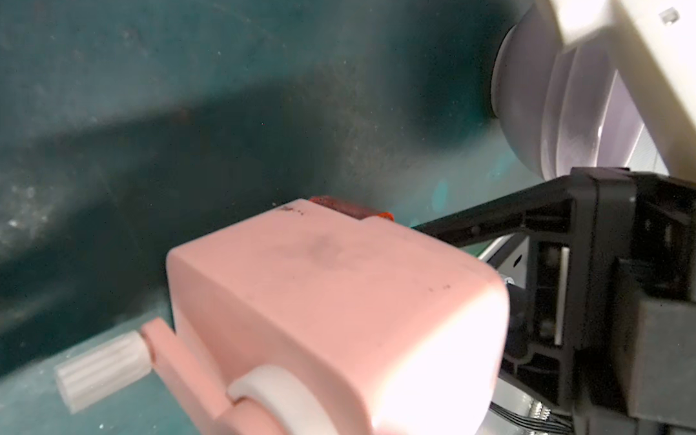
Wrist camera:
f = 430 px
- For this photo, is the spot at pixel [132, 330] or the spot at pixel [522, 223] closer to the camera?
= spot at pixel [132, 330]
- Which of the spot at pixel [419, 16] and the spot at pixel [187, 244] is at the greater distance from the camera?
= spot at pixel [419, 16]
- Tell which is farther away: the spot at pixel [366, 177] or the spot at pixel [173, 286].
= spot at pixel [366, 177]
